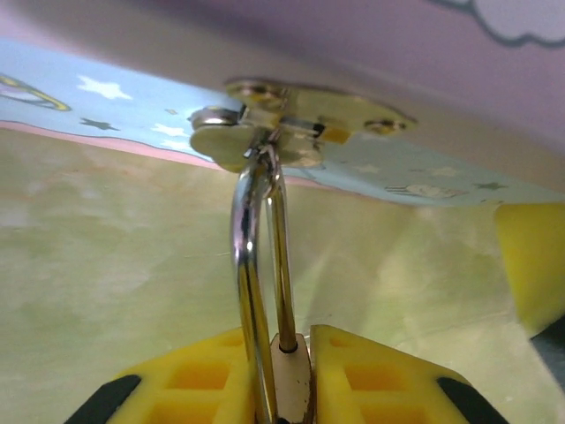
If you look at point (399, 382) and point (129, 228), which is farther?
point (129, 228)

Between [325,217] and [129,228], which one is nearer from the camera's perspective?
[129,228]

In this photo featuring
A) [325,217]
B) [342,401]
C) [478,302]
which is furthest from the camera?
[478,302]

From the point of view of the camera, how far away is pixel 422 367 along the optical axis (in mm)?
67

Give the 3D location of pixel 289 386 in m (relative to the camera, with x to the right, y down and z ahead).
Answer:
(0.001, 0.038, 0.076)

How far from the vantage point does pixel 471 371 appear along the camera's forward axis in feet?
0.45

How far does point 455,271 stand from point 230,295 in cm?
8.8

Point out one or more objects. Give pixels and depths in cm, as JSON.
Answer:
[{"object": "padlock", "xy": [290, 380], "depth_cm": 7.7}]

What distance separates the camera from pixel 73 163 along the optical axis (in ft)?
0.28

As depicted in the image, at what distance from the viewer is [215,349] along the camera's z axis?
2.95 inches

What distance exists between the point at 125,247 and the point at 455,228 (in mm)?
117

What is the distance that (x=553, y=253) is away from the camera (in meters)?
0.09

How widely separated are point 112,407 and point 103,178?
0.05m

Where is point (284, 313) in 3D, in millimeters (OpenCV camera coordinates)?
(1, 24, 81)

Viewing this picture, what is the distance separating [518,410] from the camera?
5.78 inches

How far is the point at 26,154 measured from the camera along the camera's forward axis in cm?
8.1

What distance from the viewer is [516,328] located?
0.15 metres
